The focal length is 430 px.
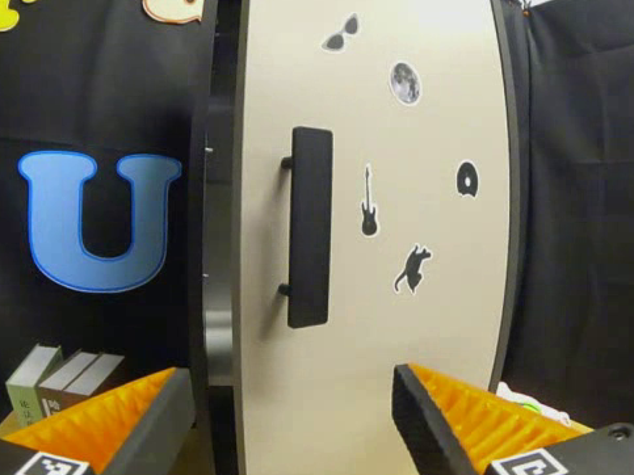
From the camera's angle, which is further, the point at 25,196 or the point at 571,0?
the point at 571,0

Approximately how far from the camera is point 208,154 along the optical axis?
1.319 feet

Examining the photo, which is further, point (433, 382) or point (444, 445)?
point (433, 382)

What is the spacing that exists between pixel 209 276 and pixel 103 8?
72.1cm

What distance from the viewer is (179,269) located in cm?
80.7

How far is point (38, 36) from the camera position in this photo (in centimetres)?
62.4

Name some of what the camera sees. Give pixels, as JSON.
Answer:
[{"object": "black bar handle", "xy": [309, 226]}]

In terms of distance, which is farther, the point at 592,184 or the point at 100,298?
the point at 592,184

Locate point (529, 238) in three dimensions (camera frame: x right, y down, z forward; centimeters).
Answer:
(68.5, 2.3, 123.5)

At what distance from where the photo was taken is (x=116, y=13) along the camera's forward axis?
689 mm

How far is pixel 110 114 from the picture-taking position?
71.8 cm

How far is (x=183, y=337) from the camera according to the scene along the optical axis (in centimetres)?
82.4

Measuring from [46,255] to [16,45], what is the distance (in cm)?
49.9

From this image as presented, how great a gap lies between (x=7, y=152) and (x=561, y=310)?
4.941 feet

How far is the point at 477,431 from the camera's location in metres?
0.100

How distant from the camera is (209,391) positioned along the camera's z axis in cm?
43.0

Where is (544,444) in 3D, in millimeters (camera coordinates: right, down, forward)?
(59, 64, 86)

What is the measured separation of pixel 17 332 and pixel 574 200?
1492 millimetres
